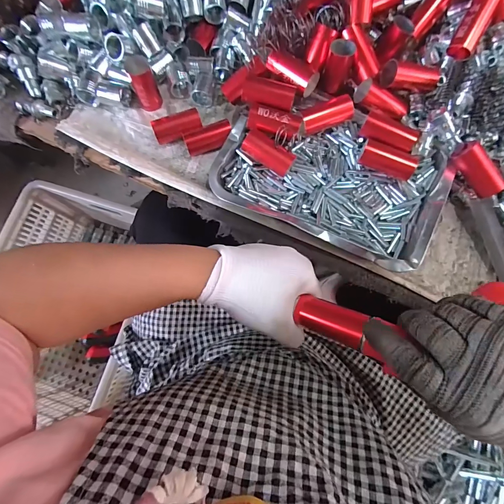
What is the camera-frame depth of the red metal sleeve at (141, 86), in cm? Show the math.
Opposite edges: (132, 55), (155, 111)
Real size across the view ≈ 7.6 cm
Size in the image = √((155 - 132)² + (111 - 55)²) = 61 px
Focal length ≈ 300 px
Distance = focal length × real size / size in the image = 300 × 7.6 / 61 = 37.4 cm
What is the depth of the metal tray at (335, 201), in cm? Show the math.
Opposite edges: (228, 136), (438, 220)
Real size across the view ≈ 27.1 cm
Size in the image = √((438 - 228)² + (220 - 136)²) = 226 px
Distance = focal length × real size / size in the image = 300 × 27.1 / 226 = 36.0 cm
